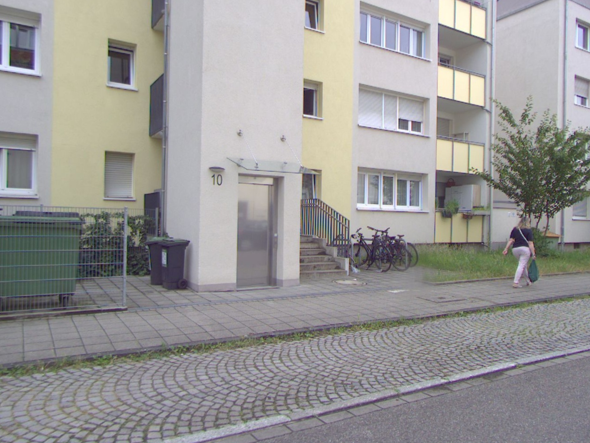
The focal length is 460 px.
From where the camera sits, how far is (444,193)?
2044cm

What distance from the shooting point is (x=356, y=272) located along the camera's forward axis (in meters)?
11.5

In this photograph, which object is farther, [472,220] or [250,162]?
[472,220]

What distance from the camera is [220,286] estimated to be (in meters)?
9.02

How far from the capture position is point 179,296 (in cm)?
819

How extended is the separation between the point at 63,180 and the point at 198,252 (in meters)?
4.73

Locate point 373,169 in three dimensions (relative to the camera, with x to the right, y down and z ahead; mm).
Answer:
(2854, -1819, 16689)

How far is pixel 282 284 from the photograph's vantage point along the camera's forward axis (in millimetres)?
9758

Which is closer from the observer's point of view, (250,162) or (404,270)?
(250,162)

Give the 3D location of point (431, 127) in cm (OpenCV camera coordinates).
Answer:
(531, -348, 1782)

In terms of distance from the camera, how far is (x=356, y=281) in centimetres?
1032

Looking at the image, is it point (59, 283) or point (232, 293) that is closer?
point (59, 283)

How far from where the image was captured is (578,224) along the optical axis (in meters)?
23.6

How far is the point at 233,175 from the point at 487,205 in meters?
13.9

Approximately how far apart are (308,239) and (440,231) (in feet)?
25.4

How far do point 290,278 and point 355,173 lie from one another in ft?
25.2

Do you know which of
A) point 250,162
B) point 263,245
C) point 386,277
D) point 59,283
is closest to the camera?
point 59,283

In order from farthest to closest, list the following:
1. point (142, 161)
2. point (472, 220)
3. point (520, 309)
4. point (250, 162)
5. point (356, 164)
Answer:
point (472, 220) → point (356, 164) → point (142, 161) → point (250, 162) → point (520, 309)

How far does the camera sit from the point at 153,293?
26.9ft

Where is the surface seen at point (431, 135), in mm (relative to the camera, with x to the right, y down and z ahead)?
(5297, -3183, 17794)

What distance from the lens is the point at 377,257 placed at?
12.6 meters

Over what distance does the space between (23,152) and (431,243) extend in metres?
12.1

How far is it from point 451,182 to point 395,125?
480cm
